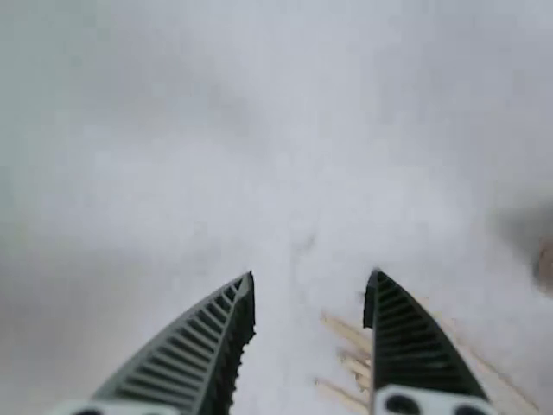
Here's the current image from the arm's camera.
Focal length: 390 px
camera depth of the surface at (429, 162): 0.20 m
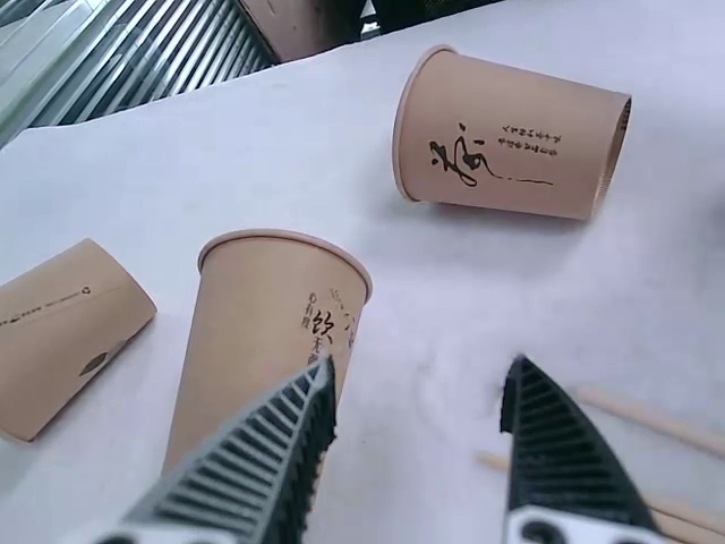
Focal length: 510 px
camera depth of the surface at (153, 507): 0.08 m
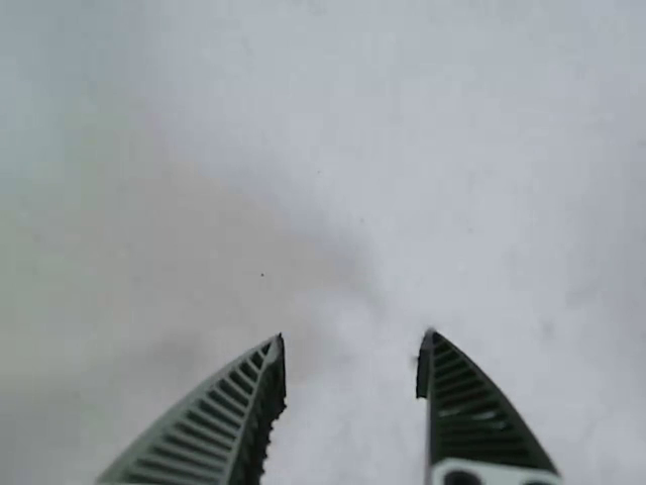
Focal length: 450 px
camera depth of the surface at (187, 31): 0.15 m
